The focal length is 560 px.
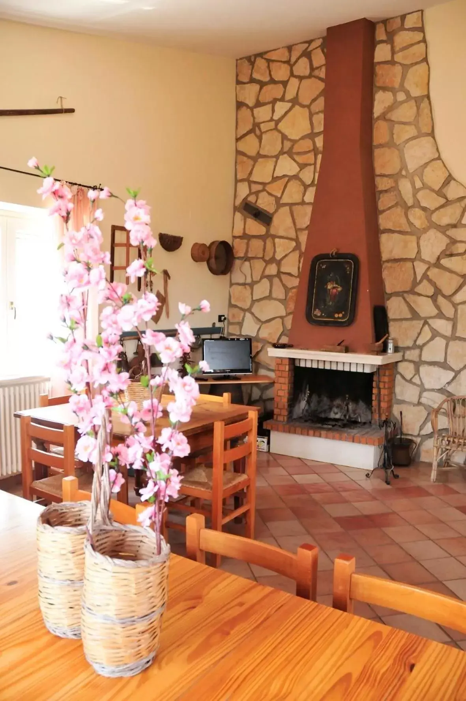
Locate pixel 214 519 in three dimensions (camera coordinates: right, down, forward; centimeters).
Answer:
(-10, 86, 283)

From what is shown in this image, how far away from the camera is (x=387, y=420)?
4629 mm

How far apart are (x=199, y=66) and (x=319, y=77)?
1.12 metres

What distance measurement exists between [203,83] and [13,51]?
6.70 ft

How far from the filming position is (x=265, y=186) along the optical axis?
18.2ft

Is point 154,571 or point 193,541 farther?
point 193,541

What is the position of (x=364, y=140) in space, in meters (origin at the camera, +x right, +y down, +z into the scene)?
(1.14, -1.82, 4.86)

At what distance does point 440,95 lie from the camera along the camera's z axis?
183 inches

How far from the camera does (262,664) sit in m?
0.96

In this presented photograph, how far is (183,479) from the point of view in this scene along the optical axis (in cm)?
303

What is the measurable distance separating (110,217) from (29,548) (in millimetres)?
3474

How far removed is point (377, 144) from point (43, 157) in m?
2.84

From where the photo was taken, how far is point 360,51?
475 cm

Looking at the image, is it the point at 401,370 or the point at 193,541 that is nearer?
the point at 193,541

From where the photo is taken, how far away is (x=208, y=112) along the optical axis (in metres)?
5.38

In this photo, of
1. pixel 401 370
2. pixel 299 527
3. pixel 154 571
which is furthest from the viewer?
pixel 401 370

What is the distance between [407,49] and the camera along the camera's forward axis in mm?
4738

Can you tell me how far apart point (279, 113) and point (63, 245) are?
5.02 meters

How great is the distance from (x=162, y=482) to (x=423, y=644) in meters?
0.59

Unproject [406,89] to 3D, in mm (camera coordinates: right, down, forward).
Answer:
(1480, -2230, 4781)

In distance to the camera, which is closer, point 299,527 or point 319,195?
point 299,527

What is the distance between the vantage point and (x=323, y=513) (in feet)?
12.0

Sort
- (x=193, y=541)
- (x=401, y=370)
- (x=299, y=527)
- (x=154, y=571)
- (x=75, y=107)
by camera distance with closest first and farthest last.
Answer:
(x=154, y=571)
(x=193, y=541)
(x=299, y=527)
(x=75, y=107)
(x=401, y=370)
